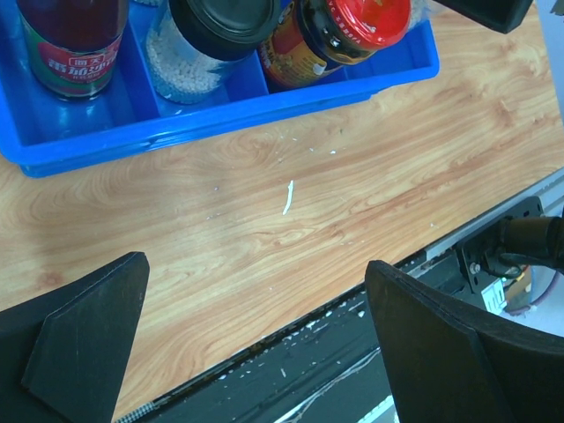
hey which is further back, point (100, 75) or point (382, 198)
Point (382, 198)
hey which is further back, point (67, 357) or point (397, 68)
Point (397, 68)
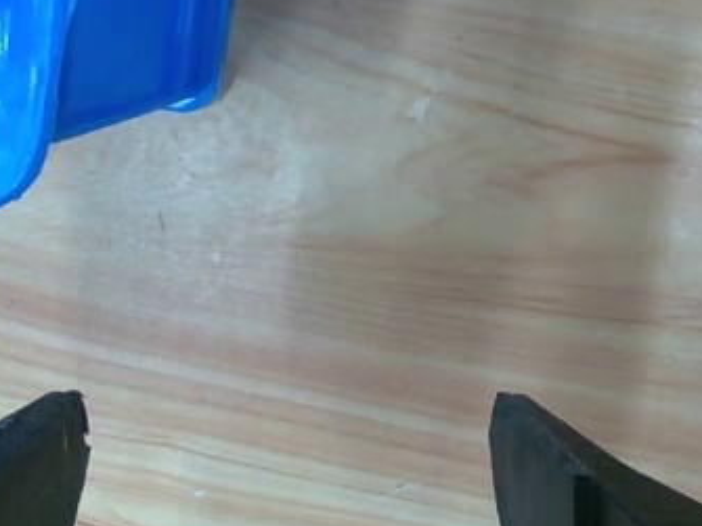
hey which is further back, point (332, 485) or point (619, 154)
Point (332, 485)
